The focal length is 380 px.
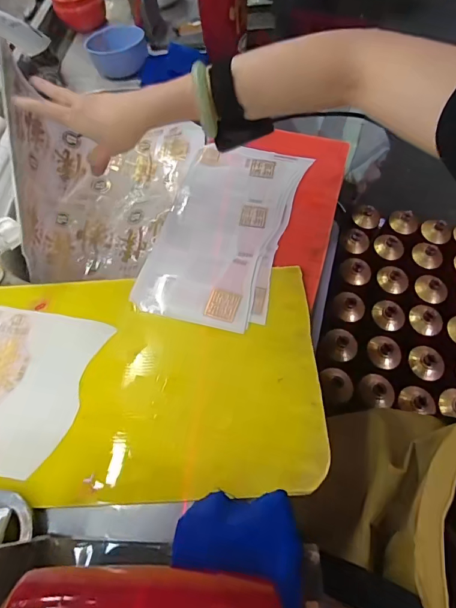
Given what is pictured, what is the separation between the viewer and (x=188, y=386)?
1.385 ft

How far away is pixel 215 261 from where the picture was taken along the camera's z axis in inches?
18.96

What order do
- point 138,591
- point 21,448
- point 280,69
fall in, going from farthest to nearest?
point 21,448
point 280,69
point 138,591

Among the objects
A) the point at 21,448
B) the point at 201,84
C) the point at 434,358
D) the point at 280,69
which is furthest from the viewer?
the point at 434,358

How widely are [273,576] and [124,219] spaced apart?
53.6 centimetres

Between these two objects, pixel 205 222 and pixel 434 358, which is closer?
pixel 205 222

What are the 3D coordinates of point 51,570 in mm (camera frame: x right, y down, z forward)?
(-119, 177, 287)

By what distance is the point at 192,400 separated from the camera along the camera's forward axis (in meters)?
0.41

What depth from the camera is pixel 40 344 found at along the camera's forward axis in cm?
45.7

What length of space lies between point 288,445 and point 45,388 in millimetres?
267

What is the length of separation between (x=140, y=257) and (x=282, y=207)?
0.24 meters

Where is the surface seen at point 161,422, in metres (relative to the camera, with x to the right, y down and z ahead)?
(-0.066, 0.115, 0.407)

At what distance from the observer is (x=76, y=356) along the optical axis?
450 millimetres

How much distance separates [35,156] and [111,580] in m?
0.59

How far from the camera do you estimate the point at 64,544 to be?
1.241ft

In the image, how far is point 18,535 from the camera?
0.37 m

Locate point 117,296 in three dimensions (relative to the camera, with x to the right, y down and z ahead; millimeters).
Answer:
(-133, -14, 472)

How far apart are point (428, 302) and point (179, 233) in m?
0.72

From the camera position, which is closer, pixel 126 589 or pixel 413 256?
pixel 126 589

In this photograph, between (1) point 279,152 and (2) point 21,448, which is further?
(1) point 279,152

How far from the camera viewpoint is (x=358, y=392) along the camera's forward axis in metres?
0.81

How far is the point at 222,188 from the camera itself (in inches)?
21.12

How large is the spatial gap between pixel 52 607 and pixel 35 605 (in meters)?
0.01
